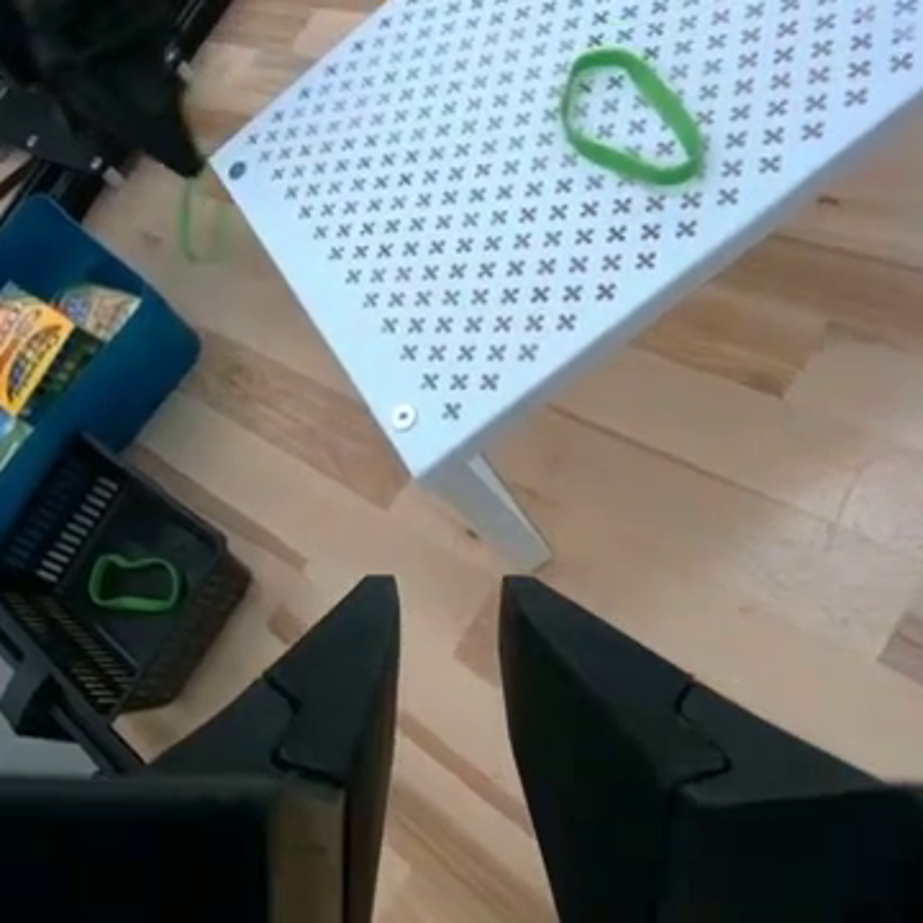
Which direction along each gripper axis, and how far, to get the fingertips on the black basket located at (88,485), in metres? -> Left 0.183 metres, down 0.136 metres and forward 0.381 metres
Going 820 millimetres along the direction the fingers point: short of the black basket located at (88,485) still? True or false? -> False
